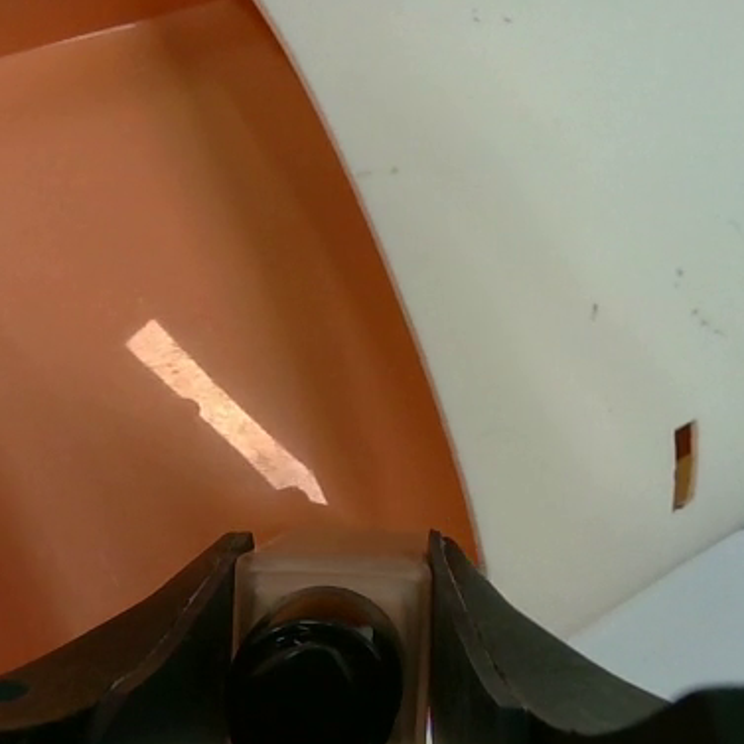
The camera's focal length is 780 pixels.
Question: Give the straight-line distance between the tiny black-capped bottle @ <326, 677> and the tool tip. In inches, please. Format: JSON
Answer: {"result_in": 2.0}

